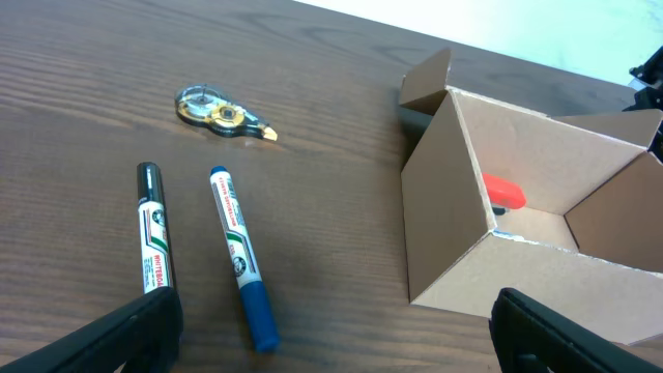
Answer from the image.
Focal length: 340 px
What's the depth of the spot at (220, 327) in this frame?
0.200 metres
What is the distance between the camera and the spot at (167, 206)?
0.242 metres
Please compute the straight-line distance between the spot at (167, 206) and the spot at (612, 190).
0.387 metres
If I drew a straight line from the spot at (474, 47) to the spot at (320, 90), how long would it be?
0.379 metres
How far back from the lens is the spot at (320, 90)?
0.389 metres
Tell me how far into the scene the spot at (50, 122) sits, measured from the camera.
0.262 metres
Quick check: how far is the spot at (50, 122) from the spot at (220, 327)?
0.215 metres
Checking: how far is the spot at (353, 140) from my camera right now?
0.347 metres
